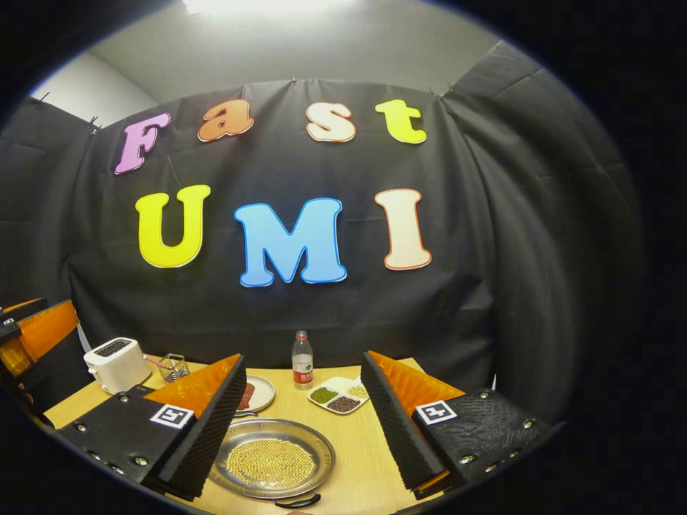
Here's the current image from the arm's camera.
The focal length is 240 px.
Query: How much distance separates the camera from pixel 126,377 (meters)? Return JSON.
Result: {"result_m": 0.348}
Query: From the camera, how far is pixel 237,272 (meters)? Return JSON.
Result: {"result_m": 0.676}
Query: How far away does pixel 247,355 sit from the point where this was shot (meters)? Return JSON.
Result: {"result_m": 0.686}
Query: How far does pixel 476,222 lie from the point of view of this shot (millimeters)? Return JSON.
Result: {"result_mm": 763}
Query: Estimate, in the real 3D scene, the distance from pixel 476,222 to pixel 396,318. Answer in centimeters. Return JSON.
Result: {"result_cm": 49.8}
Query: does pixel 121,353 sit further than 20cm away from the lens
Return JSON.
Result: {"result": true}
